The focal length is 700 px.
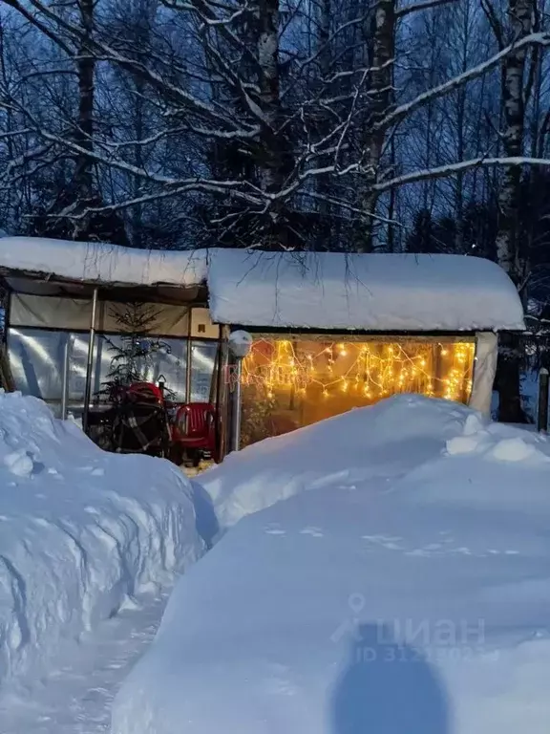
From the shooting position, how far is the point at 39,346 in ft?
37.0

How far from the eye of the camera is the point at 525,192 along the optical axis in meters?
19.9

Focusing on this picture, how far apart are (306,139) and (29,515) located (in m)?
8.90

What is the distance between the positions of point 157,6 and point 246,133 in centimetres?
552

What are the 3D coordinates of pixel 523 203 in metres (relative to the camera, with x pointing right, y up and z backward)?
(6.93, 4.56, -19.58)

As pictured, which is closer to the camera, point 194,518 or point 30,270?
point 194,518

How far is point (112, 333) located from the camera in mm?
11750

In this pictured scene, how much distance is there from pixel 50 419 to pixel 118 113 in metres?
9.74

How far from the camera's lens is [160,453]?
33.6 feet

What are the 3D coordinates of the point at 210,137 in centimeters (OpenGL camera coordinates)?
(-109, 388, -1186)

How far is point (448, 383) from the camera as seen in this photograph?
409 inches

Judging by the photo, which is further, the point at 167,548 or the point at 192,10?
the point at 192,10

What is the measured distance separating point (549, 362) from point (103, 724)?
49.4 feet

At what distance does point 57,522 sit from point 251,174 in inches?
409

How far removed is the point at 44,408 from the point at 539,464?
4.17 m

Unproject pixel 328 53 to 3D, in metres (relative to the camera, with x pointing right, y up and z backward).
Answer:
(1.22, 7.08, -15.87)

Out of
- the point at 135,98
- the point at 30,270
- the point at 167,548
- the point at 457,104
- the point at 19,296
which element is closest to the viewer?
the point at 167,548

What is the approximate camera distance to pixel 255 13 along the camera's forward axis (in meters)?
12.6

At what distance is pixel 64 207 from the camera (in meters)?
15.3

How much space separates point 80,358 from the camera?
1151 centimetres

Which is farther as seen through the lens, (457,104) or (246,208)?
(457,104)

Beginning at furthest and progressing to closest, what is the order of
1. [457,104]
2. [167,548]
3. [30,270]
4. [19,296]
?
[457,104] → [19,296] → [30,270] → [167,548]

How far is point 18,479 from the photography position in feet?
16.2
